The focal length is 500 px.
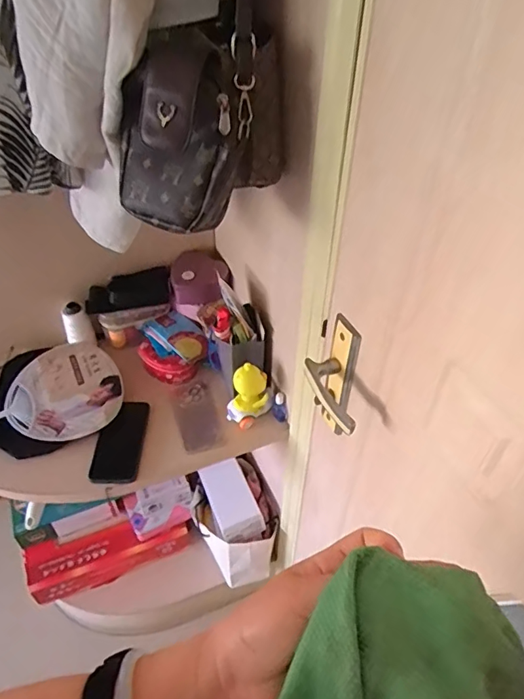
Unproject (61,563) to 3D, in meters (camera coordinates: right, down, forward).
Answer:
(-0.456, 0.487, 1.142)

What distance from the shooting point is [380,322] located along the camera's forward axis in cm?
54.4

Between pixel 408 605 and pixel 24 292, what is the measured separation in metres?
1.337

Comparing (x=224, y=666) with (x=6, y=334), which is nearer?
(x=224, y=666)

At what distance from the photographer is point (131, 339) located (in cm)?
102.0

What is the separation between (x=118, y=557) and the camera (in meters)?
1.190

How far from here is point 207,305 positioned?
38.47 inches

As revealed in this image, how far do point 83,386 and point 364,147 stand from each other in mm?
665

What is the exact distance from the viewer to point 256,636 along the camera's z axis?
286 mm

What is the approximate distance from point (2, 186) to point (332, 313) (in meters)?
0.455

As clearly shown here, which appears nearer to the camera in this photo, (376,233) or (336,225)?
(376,233)

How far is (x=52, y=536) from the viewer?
1181 millimetres

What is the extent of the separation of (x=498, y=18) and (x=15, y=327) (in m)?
1.457

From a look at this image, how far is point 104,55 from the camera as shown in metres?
0.518

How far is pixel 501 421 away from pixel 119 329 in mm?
764

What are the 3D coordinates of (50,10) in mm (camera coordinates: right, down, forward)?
(-212, -340, 503)

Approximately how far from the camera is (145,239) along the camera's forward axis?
5.036 ft

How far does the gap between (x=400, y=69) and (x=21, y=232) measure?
3.310ft

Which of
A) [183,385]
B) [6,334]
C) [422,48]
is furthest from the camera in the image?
[6,334]

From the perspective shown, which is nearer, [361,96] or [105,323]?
[361,96]

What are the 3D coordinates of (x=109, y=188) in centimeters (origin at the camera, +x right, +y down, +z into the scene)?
(-20.5, -21.5, 67.2)

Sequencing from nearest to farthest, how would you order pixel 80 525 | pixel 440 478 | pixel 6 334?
pixel 440 478 → pixel 80 525 → pixel 6 334

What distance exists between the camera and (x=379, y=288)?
533 millimetres
